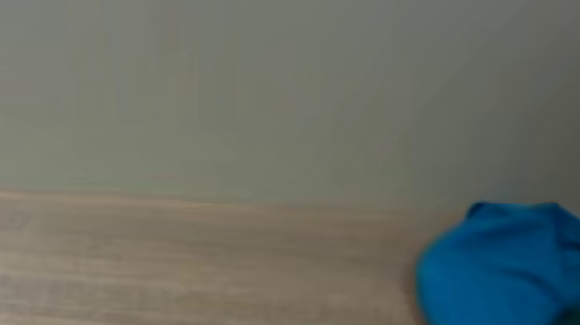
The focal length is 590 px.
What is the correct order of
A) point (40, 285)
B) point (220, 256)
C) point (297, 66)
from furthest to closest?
1. point (297, 66)
2. point (220, 256)
3. point (40, 285)

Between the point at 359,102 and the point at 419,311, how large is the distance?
8.55 inches

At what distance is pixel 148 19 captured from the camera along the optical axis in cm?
56.0

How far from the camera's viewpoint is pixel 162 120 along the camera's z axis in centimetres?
59.8

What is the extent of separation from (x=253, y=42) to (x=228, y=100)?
2.42 inches

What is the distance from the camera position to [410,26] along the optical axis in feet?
1.87

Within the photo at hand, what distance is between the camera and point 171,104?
1.942ft

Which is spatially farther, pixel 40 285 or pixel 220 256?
pixel 220 256

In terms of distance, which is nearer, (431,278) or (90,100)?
(431,278)

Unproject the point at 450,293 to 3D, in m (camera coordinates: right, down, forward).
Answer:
(0.115, 0.097, 0.458)

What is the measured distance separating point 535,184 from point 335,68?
0.23 metres

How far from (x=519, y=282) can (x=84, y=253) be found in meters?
0.35

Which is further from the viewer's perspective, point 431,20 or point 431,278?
point 431,20

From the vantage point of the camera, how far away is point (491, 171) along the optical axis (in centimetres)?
62.6

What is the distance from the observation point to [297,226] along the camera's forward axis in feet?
1.92

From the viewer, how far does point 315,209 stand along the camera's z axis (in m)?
0.62

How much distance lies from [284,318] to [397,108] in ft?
0.83

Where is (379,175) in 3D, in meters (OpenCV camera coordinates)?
(0.087, 0.014, 0.626)

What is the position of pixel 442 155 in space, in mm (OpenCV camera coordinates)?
(145, -6, 619)

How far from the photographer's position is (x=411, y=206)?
639mm

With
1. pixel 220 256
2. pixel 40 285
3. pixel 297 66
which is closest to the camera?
pixel 40 285

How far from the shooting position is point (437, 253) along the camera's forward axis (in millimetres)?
516

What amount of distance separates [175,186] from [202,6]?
18.9cm
